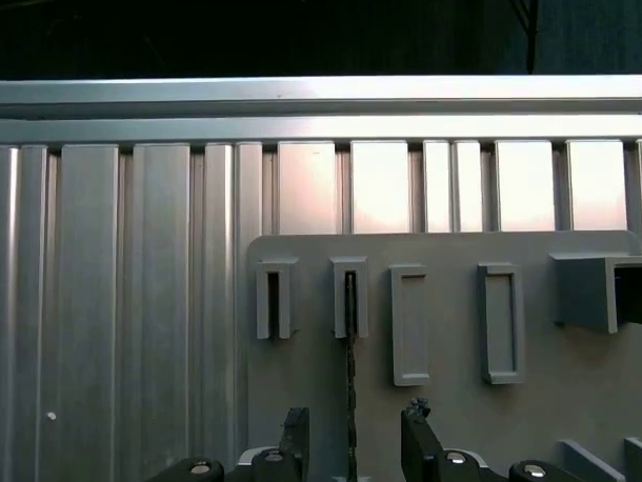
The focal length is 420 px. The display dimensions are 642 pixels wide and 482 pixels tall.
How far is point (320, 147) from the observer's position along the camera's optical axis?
22.7cm

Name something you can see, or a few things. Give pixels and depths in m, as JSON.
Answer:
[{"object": "grey tray", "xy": [454, 407], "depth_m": 0.212}]

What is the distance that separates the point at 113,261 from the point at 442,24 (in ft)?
3.697

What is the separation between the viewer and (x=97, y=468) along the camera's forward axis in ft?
0.715

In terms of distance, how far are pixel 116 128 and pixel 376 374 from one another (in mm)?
192

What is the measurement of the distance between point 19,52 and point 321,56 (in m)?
0.788

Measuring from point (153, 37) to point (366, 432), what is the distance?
1172mm

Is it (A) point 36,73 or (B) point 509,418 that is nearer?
(B) point 509,418

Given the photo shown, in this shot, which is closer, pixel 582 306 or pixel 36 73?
pixel 582 306

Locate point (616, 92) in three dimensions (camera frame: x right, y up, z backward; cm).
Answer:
(16.4, 8.3, -22.8)

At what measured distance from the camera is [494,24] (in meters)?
1.089

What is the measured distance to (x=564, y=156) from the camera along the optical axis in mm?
229

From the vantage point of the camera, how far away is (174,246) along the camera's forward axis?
22.5 centimetres

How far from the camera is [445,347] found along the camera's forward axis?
21.4 centimetres

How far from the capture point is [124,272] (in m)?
0.224

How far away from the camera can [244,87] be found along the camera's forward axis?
0.229 metres

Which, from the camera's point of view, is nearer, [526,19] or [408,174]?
[408,174]

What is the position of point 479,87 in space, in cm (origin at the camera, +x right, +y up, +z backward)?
(8.7, 8.4, -22.8)
